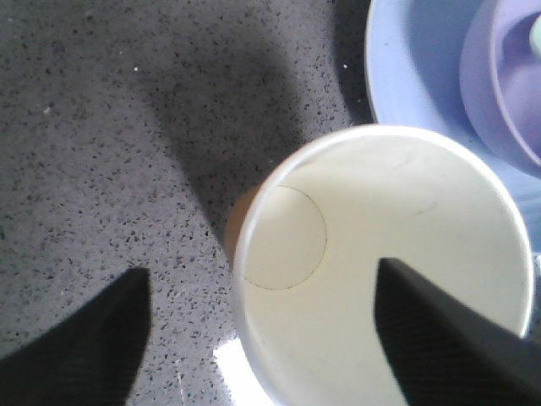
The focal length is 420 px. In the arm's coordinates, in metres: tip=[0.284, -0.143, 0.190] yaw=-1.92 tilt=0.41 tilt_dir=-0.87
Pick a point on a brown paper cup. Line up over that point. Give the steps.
Brown paper cup: pixel (379, 244)
Where the gripper would land: (222, 243)
Offset right in the image ~ 0.063 m
Offset up in the image ~ 0.004 m
Image right, in the arm's axes = (cos(yaw), sin(yaw)) = (cos(-1.92), sin(-1.92)) = (-0.342, -0.940)
Image up, in the arm's axes = (-sin(yaw), cos(yaw)) = (0.940, -0.342)
Move = offset right * image right + offset up * image up = 0.063 * (-0.342, -0.940) + 0.004 * (0.940, -0.342) = (-0.018, -0.061) m
Target = tip + move = (0.284, -0.143) + (-0.018, -0.061) = (0.266, -0.204) m
Distance to move = sqrt((-0.018)**2 + (-0.061)**2) = 0.064 m
Lined up already (within 0.02 m)? 0.064 >= 0.02, so no
